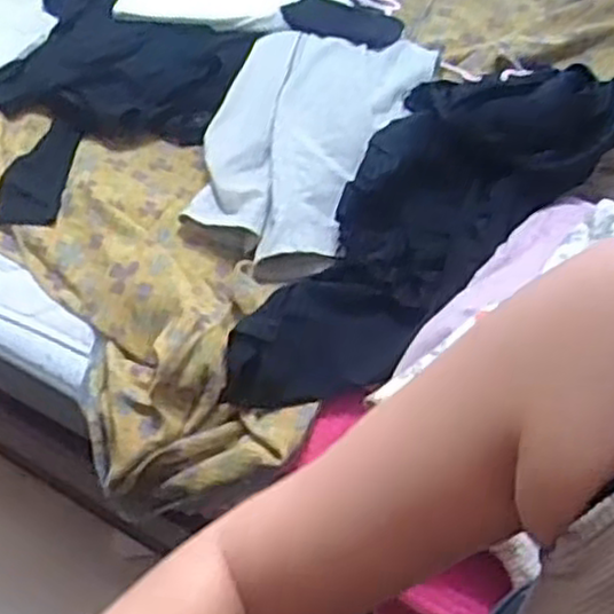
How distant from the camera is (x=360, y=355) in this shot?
103.7 cm

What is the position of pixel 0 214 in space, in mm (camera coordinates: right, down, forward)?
(-426, -128, 1187)

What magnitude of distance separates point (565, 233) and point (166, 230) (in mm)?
545

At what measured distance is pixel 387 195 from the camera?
112.9cm

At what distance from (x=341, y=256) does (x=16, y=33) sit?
0.74 metres

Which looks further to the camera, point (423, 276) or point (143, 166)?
point (143, 166)

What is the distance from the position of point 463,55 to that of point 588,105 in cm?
30.9

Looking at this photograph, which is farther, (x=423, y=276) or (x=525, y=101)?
(x=525, y=101)

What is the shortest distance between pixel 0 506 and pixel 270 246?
0.97 metres

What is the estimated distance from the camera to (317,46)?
133.3cm

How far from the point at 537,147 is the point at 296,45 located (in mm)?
425

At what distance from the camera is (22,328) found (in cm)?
111.8

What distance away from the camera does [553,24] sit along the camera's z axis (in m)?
1.54

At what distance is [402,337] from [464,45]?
69.5cm

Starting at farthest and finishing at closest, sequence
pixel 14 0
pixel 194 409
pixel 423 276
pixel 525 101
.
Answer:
pixel 14 0
pixel 525 101
pixel 423 276
pixel 194 409

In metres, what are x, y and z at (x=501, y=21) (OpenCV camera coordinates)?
(0.365, -0.537, 1.571)

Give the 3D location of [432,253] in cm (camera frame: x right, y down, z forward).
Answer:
(17.0, -7.2, 113.7)

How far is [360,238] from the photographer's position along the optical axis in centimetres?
111.6

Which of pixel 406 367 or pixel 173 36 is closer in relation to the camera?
pixel 406 367

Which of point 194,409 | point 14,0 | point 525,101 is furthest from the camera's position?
point 14,0

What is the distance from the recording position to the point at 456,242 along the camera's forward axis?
1.15 metres

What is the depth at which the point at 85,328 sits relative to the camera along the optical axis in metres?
1.10

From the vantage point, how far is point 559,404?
29.9cm
